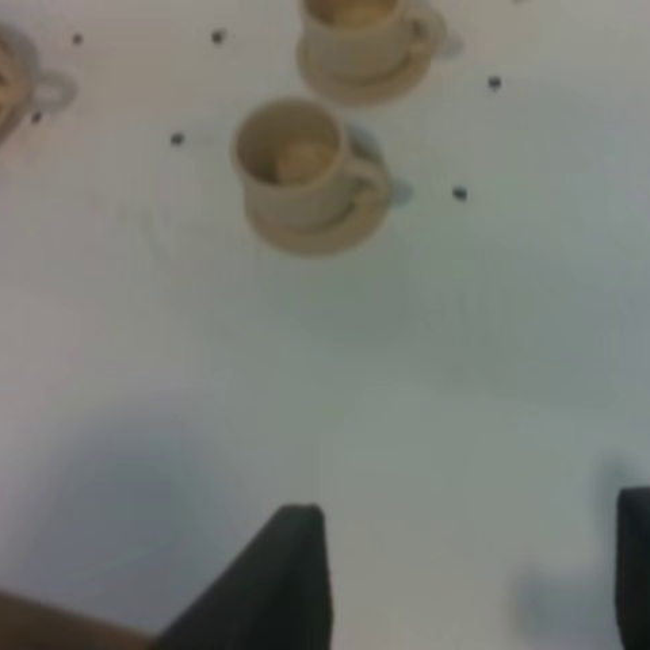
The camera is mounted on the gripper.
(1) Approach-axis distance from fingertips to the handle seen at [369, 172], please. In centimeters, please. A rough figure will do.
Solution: Approximately 28 cm
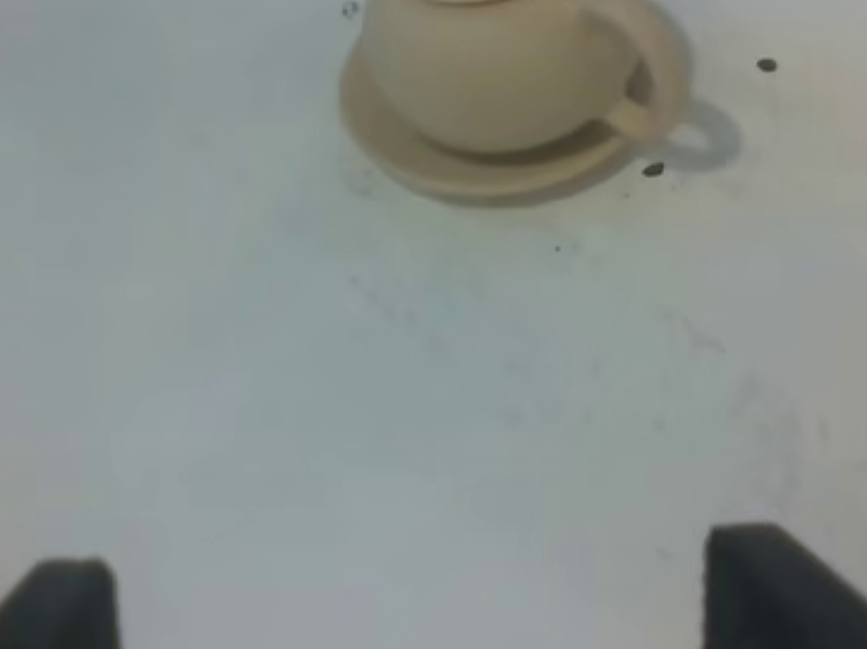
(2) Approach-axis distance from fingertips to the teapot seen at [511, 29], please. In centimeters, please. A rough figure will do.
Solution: Approximately 32 cm
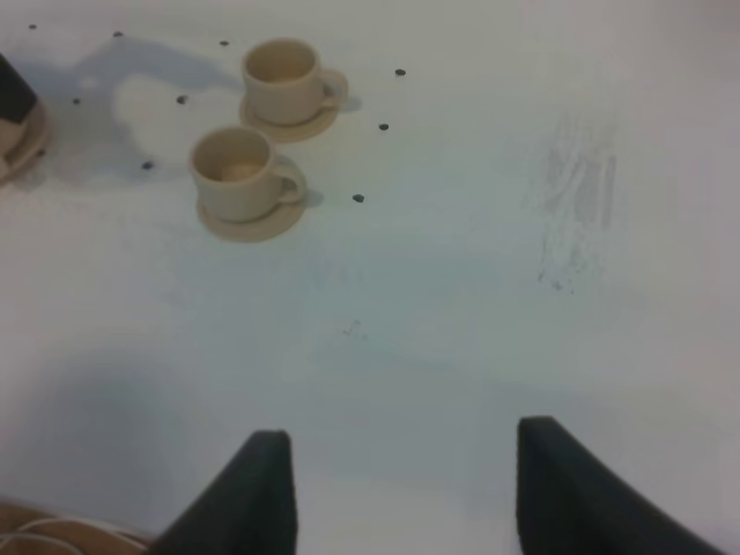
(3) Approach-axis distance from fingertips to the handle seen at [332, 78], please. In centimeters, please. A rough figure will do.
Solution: Approximately 44 cm
